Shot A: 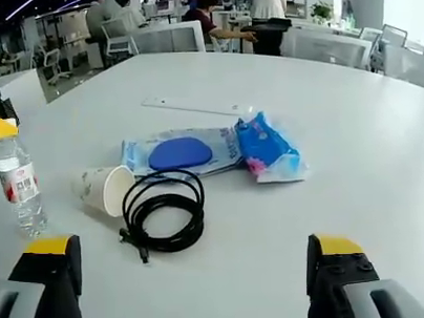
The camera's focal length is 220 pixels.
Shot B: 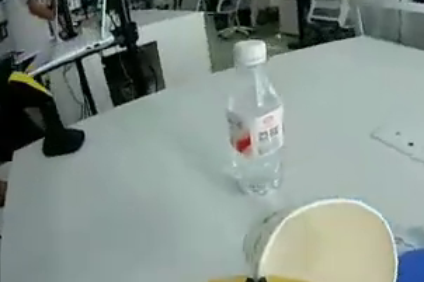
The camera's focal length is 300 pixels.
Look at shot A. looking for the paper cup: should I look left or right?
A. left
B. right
A
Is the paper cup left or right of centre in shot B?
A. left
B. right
B
